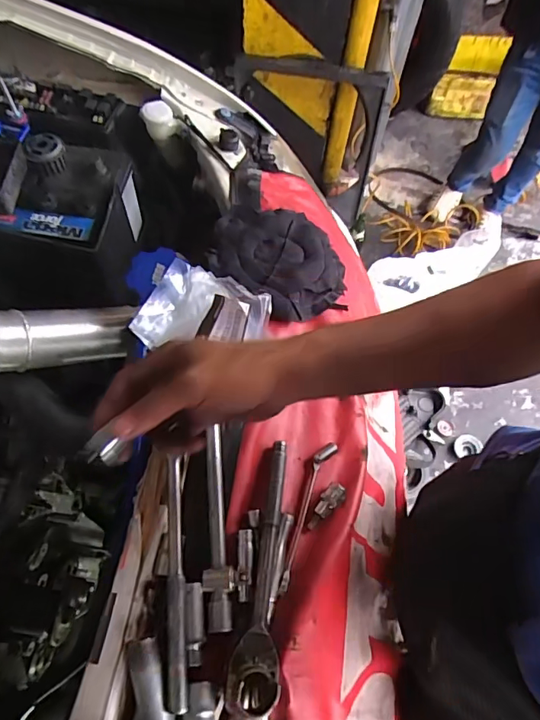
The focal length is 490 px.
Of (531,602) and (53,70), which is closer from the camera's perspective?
(531,602)

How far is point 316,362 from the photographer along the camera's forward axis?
365 millimetres

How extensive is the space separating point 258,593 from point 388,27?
6.418ft

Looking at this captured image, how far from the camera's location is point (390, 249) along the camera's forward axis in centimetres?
209.6

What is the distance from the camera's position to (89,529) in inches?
32.84

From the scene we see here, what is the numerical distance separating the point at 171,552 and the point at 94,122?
2.004 ft

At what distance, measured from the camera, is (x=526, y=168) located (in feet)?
6.301

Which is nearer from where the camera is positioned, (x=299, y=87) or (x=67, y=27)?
(x=67, y=27)

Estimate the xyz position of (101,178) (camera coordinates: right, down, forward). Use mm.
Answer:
(-209, -225, 611)

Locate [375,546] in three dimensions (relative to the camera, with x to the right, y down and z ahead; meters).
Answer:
(0.127, 0.225, 0.593)

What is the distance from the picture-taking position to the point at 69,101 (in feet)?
2.383

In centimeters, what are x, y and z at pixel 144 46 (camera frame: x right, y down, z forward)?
(-18.2, -45.5, 71.3)

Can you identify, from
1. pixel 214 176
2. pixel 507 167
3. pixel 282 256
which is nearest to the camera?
pixel 282 256

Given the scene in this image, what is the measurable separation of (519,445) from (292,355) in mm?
314

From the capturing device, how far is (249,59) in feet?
5.492

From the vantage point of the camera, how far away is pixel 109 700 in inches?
15.53

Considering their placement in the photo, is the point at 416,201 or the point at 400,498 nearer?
the point at 400,498

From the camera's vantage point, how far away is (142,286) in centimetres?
53.6

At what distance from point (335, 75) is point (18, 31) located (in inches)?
47.27

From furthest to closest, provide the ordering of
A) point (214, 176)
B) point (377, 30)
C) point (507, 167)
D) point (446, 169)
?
point (446, 169), point (507, 167), point (377, 30), point (214, 176)

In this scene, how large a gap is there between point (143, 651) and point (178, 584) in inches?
2.17

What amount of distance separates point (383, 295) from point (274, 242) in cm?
110.4

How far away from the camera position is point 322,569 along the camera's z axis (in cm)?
48.3
